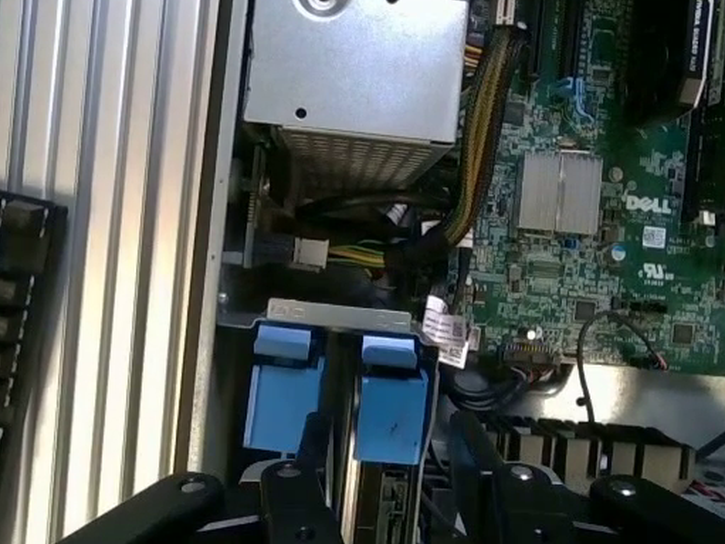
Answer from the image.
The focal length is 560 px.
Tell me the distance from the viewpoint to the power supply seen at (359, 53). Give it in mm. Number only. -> 161
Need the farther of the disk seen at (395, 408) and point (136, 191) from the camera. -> point (136, 191)
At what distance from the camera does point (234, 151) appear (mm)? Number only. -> 161
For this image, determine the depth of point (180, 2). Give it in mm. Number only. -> 323
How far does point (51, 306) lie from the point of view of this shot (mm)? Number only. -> 321
